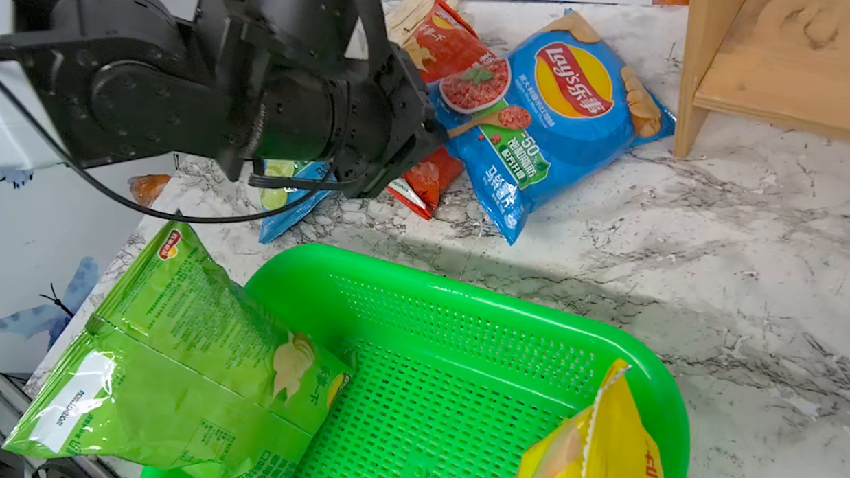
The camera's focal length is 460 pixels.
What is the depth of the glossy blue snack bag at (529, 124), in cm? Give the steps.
Real span: about 17.7 cm
Edges: (467, 167), (622, 62)
Apparent span = sqrt((622 - 467)^2 + (167 - 62)^2) = 187 px
Distance from the camera = focal length * real span / apparent span = 460 * 17.7 / 187 = 43.5 cm
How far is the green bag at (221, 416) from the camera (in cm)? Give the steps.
Real span: about 17.8 cm
Edges: (84, 328), (295, 465)
Apparent span = sqrt((295 - 84)^2 + (465 - 328)^2) = 252 px
Distance from the camera = focal length * real span / apparent span = 460 * 17.8 / 252 = 32.5 cm
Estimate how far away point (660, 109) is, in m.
0.456
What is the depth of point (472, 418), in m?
0.403
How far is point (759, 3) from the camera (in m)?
0.406
